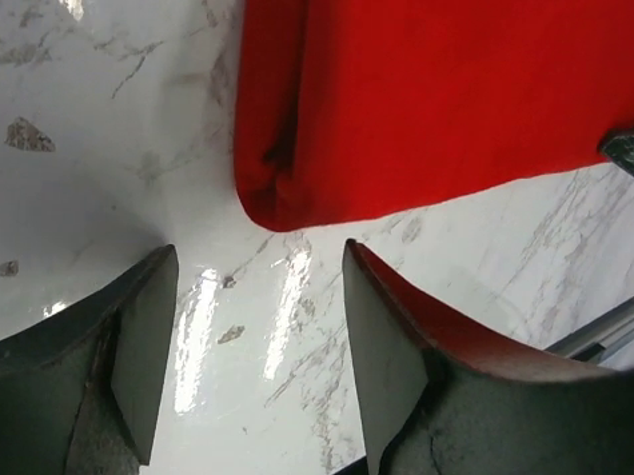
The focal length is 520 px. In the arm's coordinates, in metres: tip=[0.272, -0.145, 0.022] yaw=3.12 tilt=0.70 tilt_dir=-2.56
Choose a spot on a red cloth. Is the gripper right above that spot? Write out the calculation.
Red cloth: pixel (455, 28)
Going straight down, the gripper lands at: (224, 229)
Offset right in the image ≈ 0.076 m
Offset up in the image ≈ 0.055 m
Image right, in the arm's axes = (cos(yaw), sin(yaw)) = (cos(3.12), sin(3.12)) = (-1.000, 0.022)
Image up, in the arm's axes = (-sin(yaw), cos(yaw)) = (-0.022, -1.000)
Move = offset right × image right + offset up × image up = 0.076 × (-1.000, 0.022) + 0.055 × (-0.022, -1.000) = (-0.077, -0.053) m
New position = tip + move = (0.272, -0.145) + (-0.077, -0.053) = (0.195, -0.198) m
Distance to move = √((-0.077)² + (-0.053)²) = 0.093 m
Lined up (within 0.02 m)? 0.093 ≥ 0.02, so no
